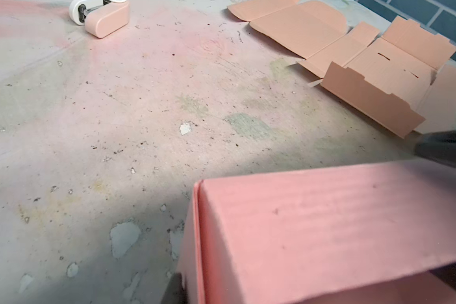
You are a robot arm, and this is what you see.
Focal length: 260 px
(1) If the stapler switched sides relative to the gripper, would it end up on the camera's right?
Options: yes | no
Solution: yes
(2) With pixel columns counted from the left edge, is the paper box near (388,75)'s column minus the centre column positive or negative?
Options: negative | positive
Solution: positive
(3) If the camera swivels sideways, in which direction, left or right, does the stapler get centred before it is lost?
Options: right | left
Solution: left
